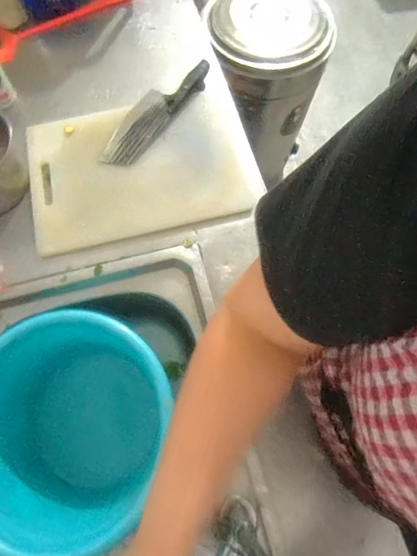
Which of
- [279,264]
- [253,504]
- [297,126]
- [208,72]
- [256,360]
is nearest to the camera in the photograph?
[279,264]

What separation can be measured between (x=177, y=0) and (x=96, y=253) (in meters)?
0.685

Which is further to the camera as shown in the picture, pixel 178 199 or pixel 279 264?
pixel 178 199

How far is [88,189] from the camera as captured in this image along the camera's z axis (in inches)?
25.50

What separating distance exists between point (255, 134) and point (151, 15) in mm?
494

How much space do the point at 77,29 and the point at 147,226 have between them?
0.558 m

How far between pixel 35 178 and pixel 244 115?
70.3 centimetres

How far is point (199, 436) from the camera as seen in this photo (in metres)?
0.336

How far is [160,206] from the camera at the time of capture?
2.093ft

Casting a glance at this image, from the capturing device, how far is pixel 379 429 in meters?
0.231

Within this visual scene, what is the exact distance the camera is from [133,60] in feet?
2.435

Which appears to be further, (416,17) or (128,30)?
(416,17)

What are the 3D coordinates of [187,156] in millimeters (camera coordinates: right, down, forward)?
(-41, -229, 675)

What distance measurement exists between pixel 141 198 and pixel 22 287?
0.810 ft

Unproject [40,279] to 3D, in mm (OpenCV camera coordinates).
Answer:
(-279, 1, 598)

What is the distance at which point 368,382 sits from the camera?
24.0 centimetres

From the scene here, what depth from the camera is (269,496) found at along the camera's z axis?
542mm

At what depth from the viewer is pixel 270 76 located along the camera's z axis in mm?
986

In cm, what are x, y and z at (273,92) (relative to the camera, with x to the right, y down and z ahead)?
(18.5, -54.2, 104.2)

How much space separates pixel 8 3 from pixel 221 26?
0.534 meters

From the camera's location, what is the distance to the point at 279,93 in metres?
1.052

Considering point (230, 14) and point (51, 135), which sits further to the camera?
point (230, 14)

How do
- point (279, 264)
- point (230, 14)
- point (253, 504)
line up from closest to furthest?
point (279, 264)
point (253, 504)
point (230, 14)
